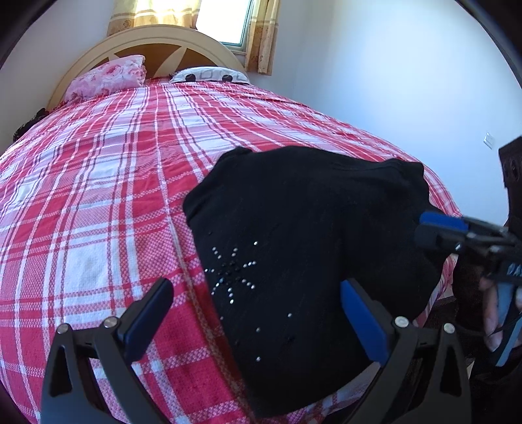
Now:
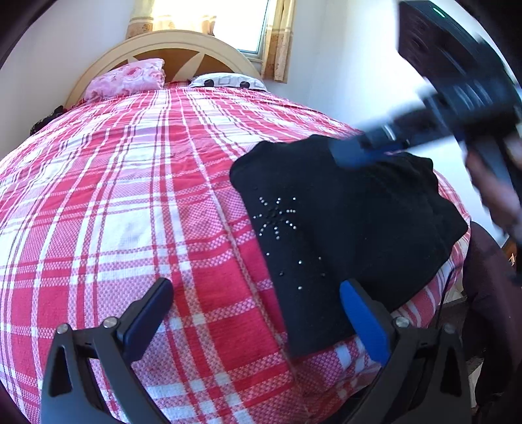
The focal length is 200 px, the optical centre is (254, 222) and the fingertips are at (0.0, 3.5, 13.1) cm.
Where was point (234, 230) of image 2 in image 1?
[190, 266]
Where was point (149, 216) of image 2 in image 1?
[106, 251]
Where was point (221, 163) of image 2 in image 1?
[183, 179]
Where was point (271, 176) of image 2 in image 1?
[228, 214]
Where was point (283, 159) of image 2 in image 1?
[245, 187]
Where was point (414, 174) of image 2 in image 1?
[403, 187]
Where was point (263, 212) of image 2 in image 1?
[216, 268]
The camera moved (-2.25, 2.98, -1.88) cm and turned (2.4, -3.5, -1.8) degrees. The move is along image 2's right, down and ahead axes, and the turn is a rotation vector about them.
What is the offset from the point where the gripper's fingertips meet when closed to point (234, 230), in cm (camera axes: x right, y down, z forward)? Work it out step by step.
Match in image 1: (190, 266)
Lens distortion: small
Corrected for the turn = (190, 266) rotated by (-2.4, 3.5, 1.8) degrees = (201, 272)
Parallax in y = 272 - 230 = 42 px
Pixels from centre = 272 - 222 = 50 px
Depth = (focal length * move down - pixels from centre * move ahead) / parallax = (200 * 2.98 - 50 * (-1.88)) / 42 = (596 - (-94)) / 42 = 690 / 42 = 16.4 cm
Right of the camera = (x - centre x) * depth / focal length = (234 - 254) * 16.4 / 200 = -1.6 cm
Down from the camera = (y - centre y) * depth / focal length = (230 - 222) * 16.4 / 200 = 0.7 cm
Offset = (right, down, depth) - fingertips = (-1.6, 0.7, 16.4) - (0.0, 3.5, 13.1) = (-1.6, -2.8, 3.3) cm
If I closed now, would that point be between the fingertips? no
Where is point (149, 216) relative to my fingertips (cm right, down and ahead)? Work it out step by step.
Match in image 1: (106, 251)
Lens distortion: too large to triangulate
Depth ≈ 15.1 cm
Right of the camera ≈ -8.9 cm
Down from the camera ≈ -0.5 cm
Offset = (right, down, depth) - fingertips = (-8.9, -0.5, 15.1) - (0.0, 3.5, 13.1) = (-8.9, -4.0, 2.0) cm
If I closed now, would that point be between the fingertips? no
